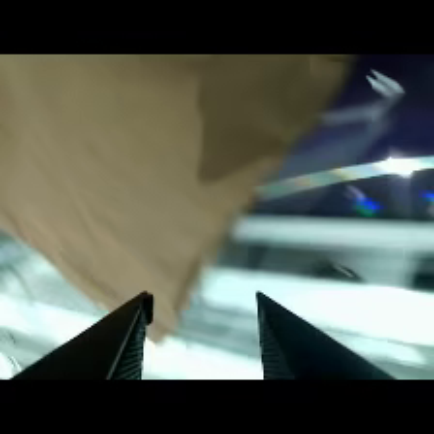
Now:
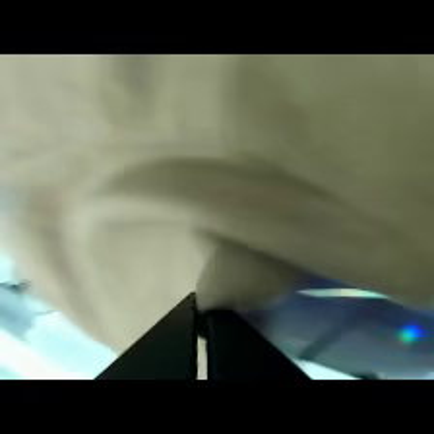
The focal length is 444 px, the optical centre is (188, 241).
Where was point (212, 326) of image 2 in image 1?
on the gripper
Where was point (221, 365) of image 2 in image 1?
on the gripper
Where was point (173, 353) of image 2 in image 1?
on the gripper
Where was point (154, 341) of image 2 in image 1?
on the gripper
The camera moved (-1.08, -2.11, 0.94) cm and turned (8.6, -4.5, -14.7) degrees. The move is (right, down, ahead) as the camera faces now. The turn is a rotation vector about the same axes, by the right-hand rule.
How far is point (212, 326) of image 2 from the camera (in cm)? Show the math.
Same point in image 1: it moves with the camera, so can't triangulate
Estimated depth ≈ 13.6 cm
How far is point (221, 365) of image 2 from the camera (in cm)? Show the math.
Same point in image 1: it moves with the camera, so can't triangulate
Estimated depth ≈ 11.2 cm
